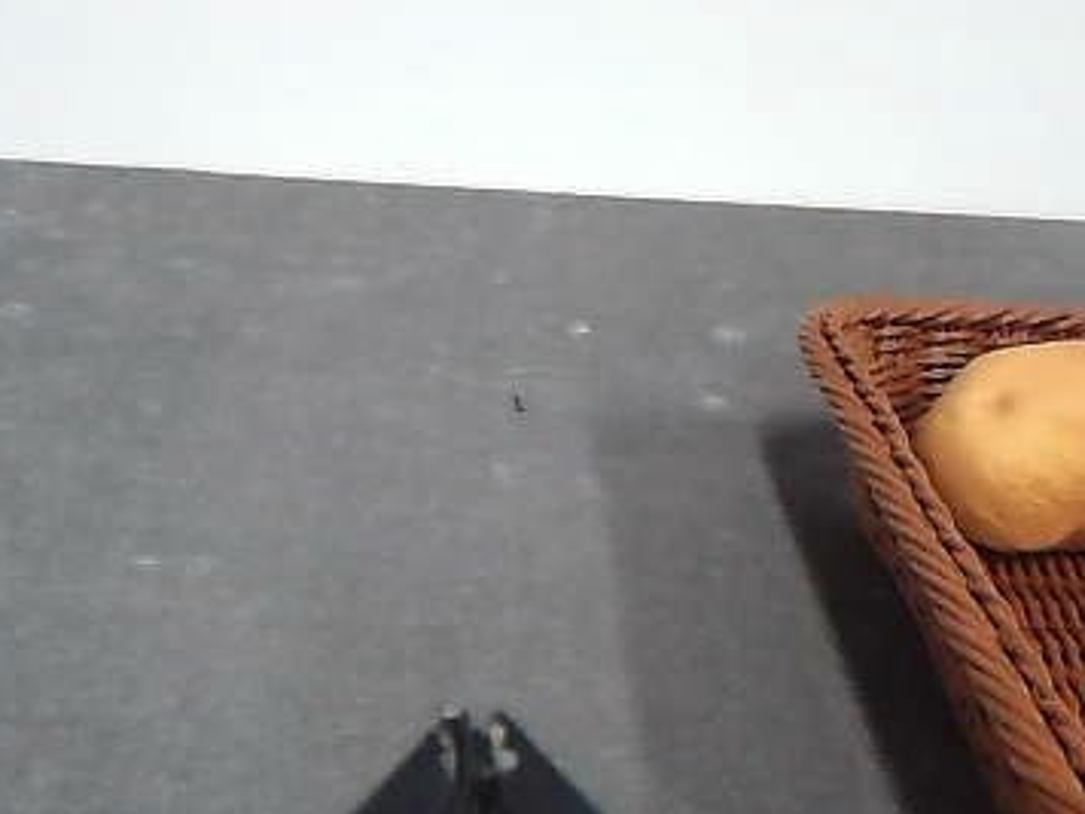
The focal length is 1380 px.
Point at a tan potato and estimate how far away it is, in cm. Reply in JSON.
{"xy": [1052, 446], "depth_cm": 39.8}
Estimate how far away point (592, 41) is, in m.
0.717
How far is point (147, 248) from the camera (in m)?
0.659
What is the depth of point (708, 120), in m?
0.737
